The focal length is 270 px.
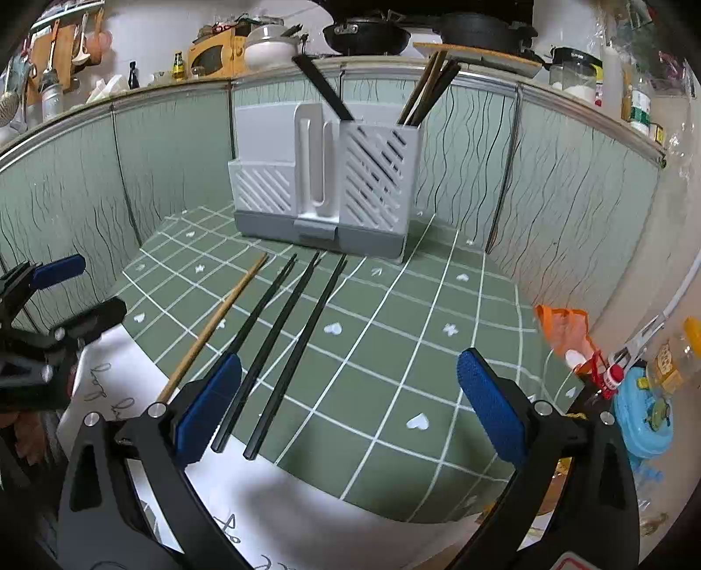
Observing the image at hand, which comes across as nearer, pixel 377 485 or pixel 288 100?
pixel 377 485

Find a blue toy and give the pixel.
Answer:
(642, 416)

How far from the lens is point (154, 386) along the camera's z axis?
0.17 meters

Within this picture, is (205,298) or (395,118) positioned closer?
(205,298)

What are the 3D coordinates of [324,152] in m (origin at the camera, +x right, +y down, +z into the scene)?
(-0.025, -0.138, 0.268)

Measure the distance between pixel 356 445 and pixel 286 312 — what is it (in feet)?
0.45

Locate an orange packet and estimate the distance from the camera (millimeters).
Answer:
(566, 326), 496 millimeters

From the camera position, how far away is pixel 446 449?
14.8 centimetres

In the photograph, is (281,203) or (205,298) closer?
(205,298)

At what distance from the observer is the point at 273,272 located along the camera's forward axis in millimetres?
300

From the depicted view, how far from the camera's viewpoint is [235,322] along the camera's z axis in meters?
0.24

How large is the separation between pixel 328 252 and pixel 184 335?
0.646ft

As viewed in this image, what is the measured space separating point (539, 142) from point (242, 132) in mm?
585

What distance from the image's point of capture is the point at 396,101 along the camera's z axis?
0.55 m

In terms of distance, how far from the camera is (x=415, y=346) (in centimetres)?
22.3

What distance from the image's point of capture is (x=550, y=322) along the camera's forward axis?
46.7 centimetres

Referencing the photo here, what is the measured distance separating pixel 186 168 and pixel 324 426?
88.6cm

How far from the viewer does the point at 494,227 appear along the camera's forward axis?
587 mm

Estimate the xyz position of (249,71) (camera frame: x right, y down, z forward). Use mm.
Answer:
(-327, -699, 657)
